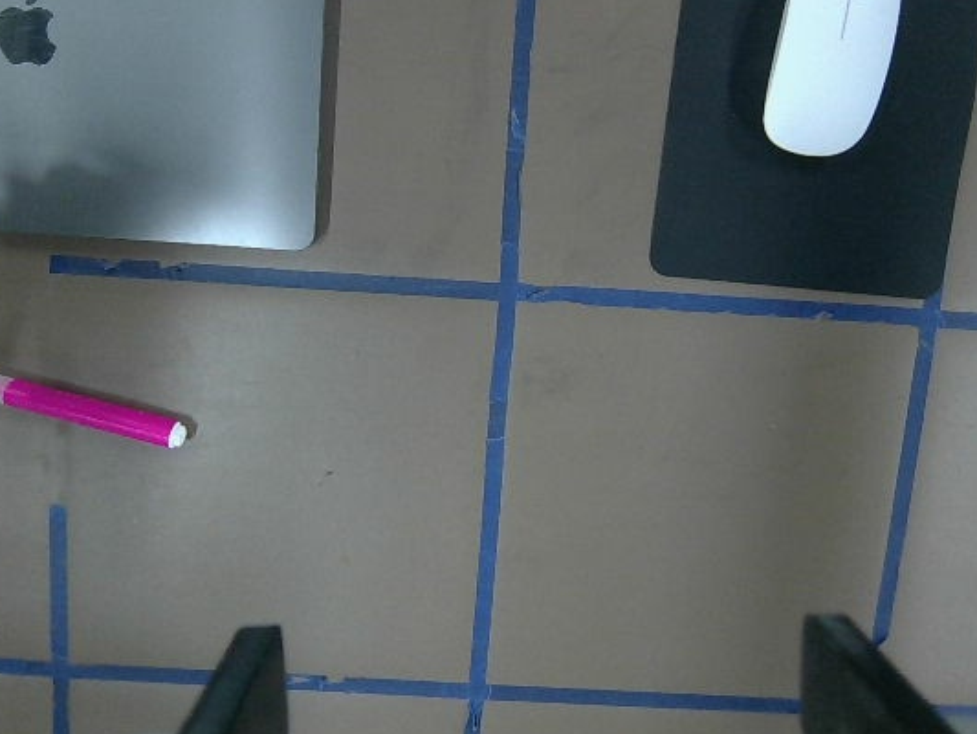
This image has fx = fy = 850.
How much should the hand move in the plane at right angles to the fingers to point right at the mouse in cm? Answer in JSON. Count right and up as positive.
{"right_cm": 17.1, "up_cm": 19.0}

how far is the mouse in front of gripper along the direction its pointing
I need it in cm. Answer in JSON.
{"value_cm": 28.4}

